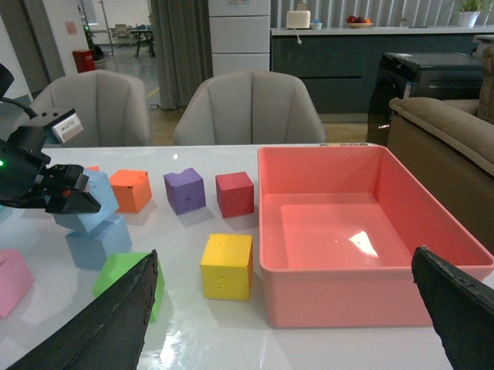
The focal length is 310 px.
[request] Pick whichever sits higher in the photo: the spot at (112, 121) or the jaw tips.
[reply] the spot at (112, 121)
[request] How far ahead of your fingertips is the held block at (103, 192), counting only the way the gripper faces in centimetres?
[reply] ~28.4 cm
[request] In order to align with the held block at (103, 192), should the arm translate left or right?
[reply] left
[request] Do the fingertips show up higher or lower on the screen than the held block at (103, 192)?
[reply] lower
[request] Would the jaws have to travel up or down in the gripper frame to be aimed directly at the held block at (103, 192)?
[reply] down
